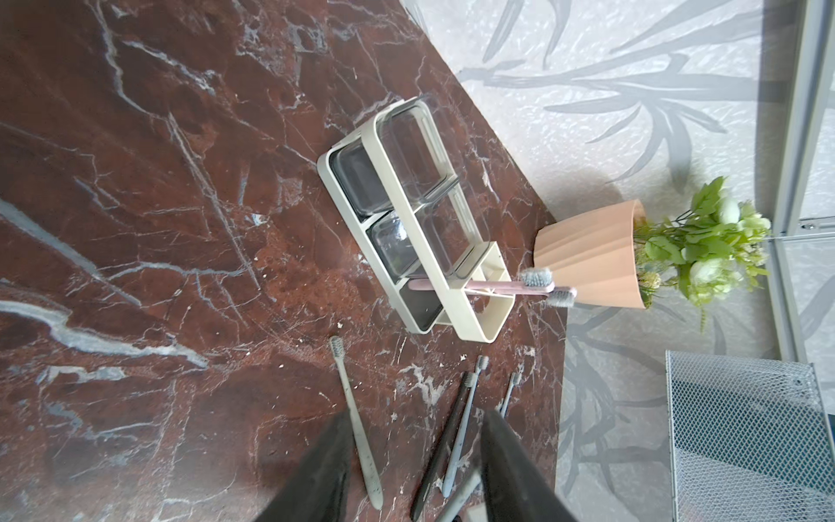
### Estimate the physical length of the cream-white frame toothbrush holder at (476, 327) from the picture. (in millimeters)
219 millimeters

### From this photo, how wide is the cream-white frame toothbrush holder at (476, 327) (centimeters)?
12.4 centimeters

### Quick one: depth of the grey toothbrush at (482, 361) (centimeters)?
46.1 centimeters

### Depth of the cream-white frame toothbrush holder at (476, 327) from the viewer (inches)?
11.3 inches

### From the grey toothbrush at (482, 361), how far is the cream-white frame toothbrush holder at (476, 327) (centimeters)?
19.9 centimeters

